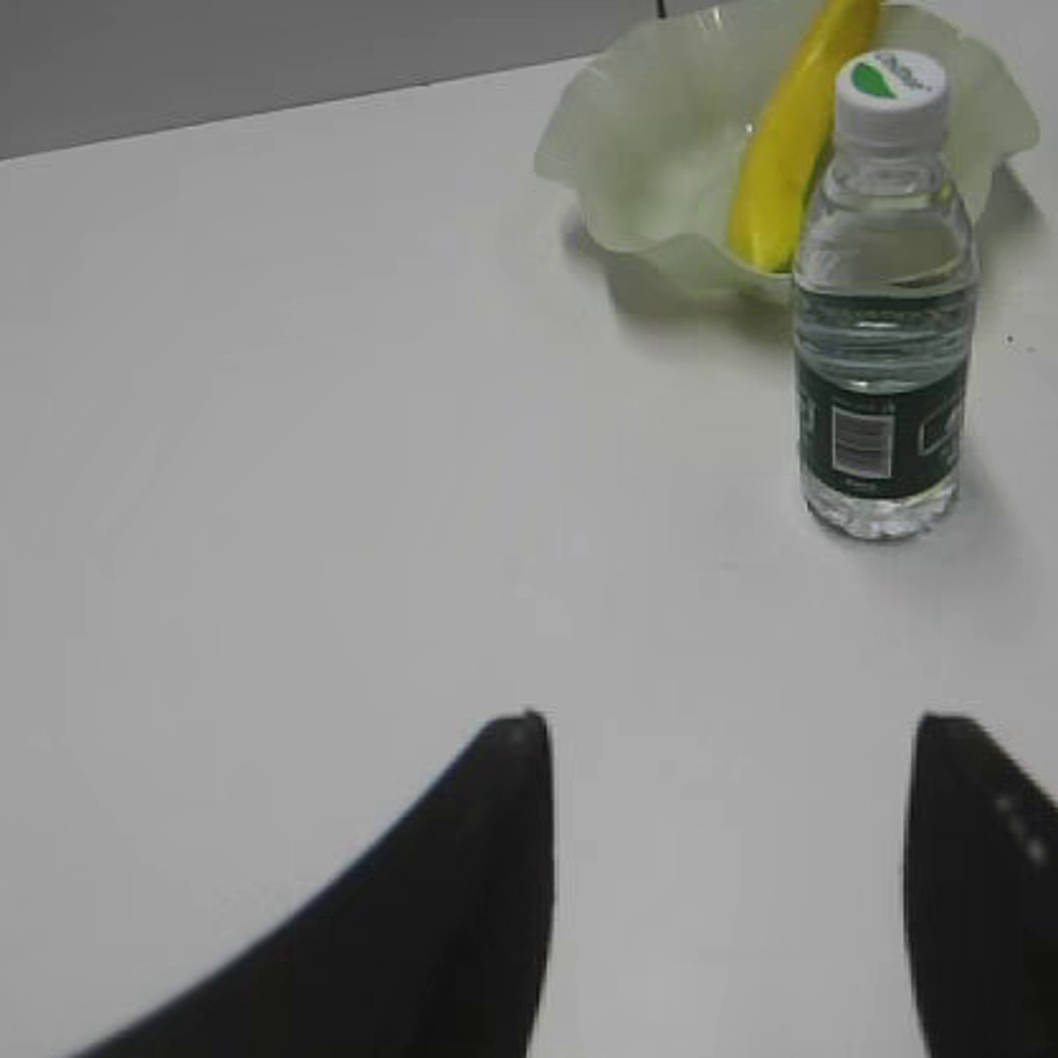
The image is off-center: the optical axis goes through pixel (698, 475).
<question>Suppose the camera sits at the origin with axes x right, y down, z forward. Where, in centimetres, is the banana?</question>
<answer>4.9, -17.2, 56.9</answer>
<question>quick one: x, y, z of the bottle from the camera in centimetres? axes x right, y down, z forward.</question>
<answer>5.5, -4.6, 37.6</answer>
